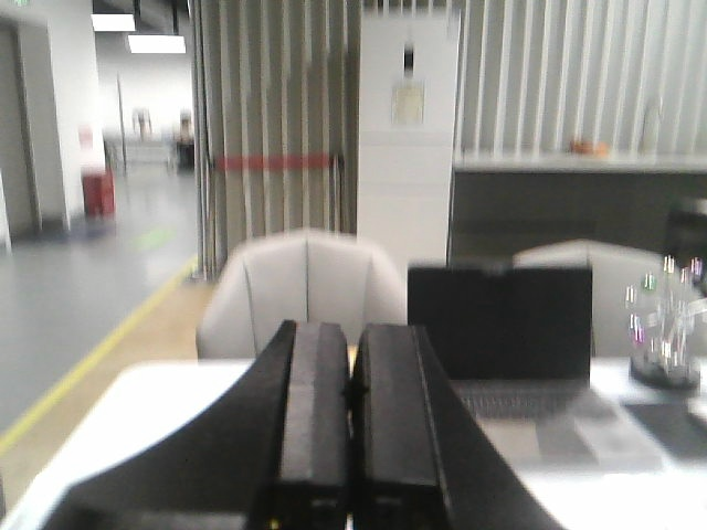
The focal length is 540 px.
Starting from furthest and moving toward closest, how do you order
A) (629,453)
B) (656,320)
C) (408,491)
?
(656,320), (629,453), (408,491)

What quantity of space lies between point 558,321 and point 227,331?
662mm

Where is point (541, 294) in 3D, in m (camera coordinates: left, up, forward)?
(-0.306, -0.088, 0.888)

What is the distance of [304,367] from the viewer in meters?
0.097

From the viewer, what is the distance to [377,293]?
4.019ft

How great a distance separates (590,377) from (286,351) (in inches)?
36.32

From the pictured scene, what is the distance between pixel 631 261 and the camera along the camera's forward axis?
119.5 centimetres

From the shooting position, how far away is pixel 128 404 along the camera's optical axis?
0.839m

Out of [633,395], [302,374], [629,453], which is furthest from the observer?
[633,395]

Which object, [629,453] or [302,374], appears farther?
[629,453]

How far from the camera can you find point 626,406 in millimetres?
850

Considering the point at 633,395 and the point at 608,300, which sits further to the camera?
the point at 608,300

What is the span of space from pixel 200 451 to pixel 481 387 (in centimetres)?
86.6

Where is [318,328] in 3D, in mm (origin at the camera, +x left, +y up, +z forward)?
(7, -18, 111)

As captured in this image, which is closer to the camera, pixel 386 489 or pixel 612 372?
pixel 386 489

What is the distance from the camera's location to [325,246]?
50.49 inches

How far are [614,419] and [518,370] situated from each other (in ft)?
0.505

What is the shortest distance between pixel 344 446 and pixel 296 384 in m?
0.016

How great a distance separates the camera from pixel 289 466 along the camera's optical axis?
74 millimetres

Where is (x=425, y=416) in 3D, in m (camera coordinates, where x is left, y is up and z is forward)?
(-0.011, -0.027, 0.084)

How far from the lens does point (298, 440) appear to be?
0.260 feet

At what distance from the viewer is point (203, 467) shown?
6.9cm
